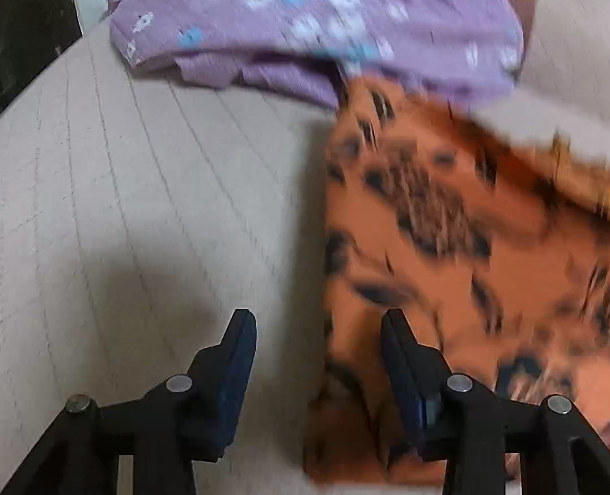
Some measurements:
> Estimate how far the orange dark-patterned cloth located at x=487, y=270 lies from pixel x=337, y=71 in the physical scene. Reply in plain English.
A straight line from pixel x=337, y=71 to the orange dark-patterned cloth located at x=487, y=270 would be 206 mm long.
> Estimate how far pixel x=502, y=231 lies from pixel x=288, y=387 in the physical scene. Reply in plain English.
A straight line from pixel x=288, y=387 to pixel x=502, y=231 would be 151 mm long.
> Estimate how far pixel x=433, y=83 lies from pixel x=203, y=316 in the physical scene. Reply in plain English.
A straight line from pixel x=203, y=316 to pixel x=433, y=83 would be 286 mm long.
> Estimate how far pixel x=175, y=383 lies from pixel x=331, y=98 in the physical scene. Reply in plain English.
A straight line from pixel x=331, y=98 to pixel x=175, y=383 would be 261 mm long.
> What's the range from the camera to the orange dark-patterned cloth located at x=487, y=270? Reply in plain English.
Measured from the camera, the orange dark-patterned cloth located at x=487, y=270 is 168 mm away.
